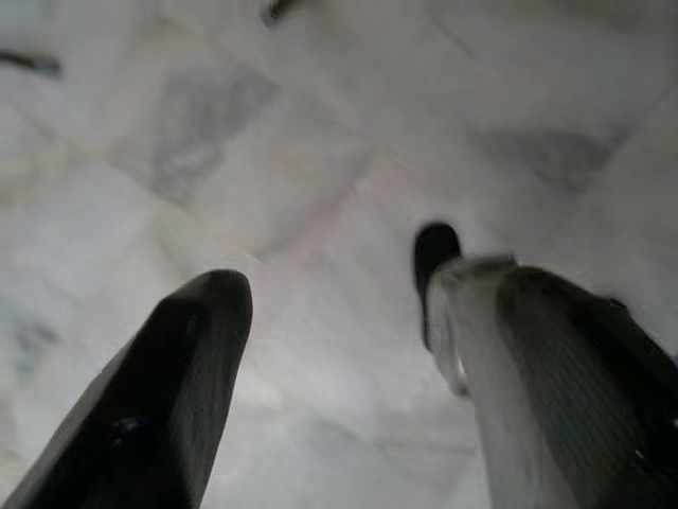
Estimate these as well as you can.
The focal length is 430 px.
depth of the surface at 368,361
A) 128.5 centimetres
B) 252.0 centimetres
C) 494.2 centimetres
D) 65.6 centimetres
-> D
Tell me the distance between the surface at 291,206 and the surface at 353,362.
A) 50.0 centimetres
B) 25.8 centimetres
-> B
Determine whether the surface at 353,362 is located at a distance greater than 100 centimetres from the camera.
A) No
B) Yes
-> A
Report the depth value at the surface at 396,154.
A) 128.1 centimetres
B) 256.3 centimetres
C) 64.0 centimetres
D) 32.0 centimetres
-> C
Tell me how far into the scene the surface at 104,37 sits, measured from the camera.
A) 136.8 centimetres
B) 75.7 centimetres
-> B
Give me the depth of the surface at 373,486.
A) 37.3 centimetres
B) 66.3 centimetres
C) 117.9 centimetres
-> B
